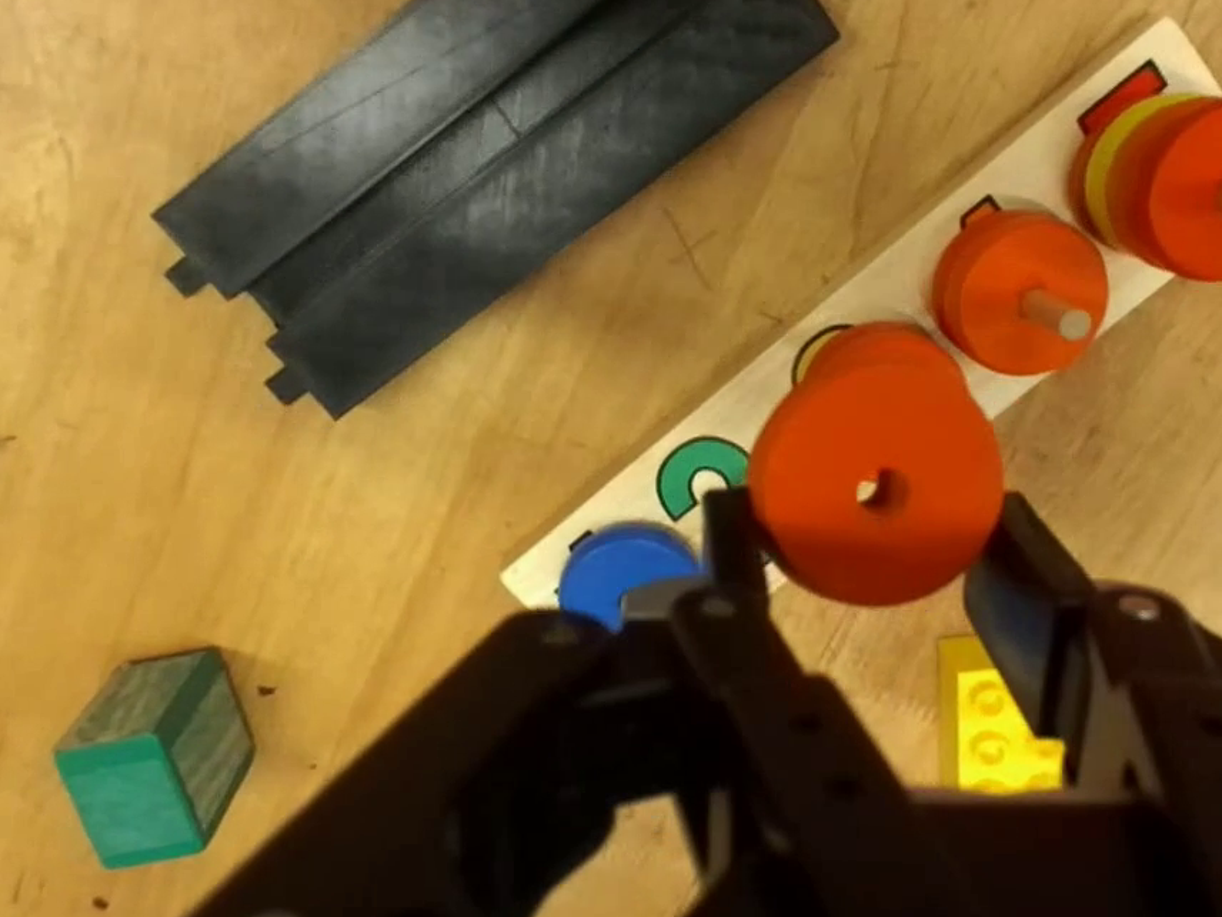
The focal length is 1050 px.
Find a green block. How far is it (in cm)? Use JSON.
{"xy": [146, 764], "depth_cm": 25.1}
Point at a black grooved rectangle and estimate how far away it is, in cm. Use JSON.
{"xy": [503, 146], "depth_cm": 24.3}
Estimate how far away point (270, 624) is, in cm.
28.6
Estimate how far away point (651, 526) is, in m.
0.271
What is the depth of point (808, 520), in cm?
15.3
